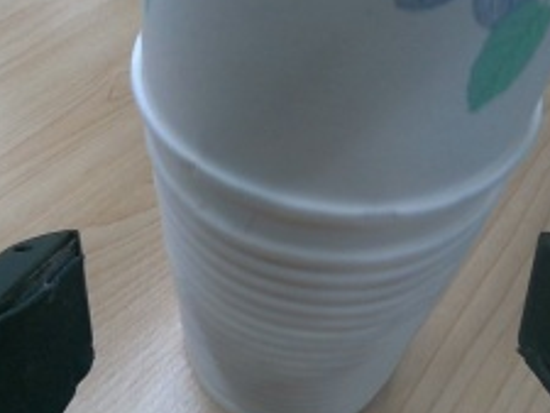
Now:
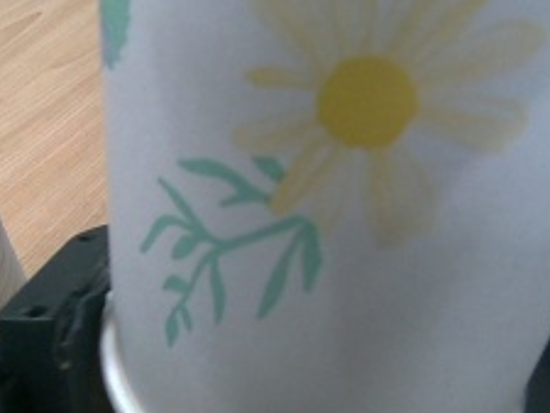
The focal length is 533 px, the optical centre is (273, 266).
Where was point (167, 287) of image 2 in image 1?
moved
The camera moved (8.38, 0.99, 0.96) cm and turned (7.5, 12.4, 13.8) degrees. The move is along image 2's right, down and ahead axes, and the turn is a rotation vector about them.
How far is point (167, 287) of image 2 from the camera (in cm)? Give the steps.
In image 1: it moved, so can't triangulate
Depth: about 5.9 cm
